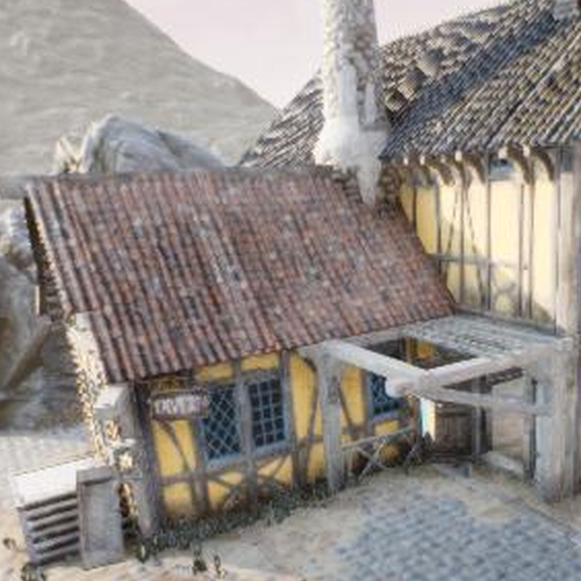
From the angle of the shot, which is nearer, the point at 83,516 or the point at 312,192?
the point at 83,516

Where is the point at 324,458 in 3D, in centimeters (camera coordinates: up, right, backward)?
(-314, 65, -1194)

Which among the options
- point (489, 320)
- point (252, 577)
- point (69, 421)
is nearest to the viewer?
point (252, 577)

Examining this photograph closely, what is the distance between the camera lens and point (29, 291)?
60.4 ft

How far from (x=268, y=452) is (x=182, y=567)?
8.27 feet

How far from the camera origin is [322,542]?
399 inches

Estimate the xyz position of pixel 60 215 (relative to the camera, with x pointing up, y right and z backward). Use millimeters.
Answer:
(1077, -3548, -11319)

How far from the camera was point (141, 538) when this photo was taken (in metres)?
10.5

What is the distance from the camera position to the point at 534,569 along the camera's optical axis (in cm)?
868

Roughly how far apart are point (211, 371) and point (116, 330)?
1.59 meters

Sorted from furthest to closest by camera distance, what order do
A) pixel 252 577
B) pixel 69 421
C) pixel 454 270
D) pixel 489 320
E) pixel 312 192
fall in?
pixel 69 421
pixel 312 192
pixel 454 270
pixel 489 320
pixel 252 577

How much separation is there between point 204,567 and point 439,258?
23.5 ft

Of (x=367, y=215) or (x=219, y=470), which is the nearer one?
(x=219, y=470)

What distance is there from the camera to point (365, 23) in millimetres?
13437

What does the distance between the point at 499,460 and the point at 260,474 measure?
4.64 metres

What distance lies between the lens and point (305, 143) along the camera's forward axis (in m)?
17.5

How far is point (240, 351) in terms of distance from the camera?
10745 millimetres

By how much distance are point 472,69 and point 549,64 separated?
2.36 metres

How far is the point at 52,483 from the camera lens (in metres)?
11.9

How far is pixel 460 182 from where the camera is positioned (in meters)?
12.0

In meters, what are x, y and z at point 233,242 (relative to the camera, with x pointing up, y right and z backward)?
(0.76, -0.93, -12.09)

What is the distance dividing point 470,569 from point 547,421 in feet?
9.52

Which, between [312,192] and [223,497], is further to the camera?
[312,192]
